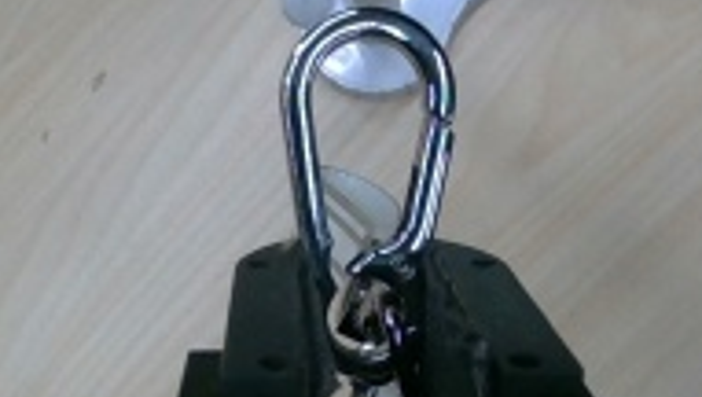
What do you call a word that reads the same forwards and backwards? A palindrome
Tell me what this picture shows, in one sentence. A shiny metal carabiner with a small link at its lower end stands out between two dark gripper jaws, above a pale wood-grain surface.
What's the distance from my viewpoint to the point at (42, 90) in centimeters? 33.6
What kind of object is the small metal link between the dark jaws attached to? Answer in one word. Carabiner
Where along the depth axis is the silver carabiner @ (369, 130), counting from the camera in centimeters? 32.6
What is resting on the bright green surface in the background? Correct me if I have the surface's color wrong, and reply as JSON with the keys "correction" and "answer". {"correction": "The surface is not bright green; it is a pale beige with a wood grain look.", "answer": "A shiny, pale silvery object with a rounded end, near the top of the picture."}
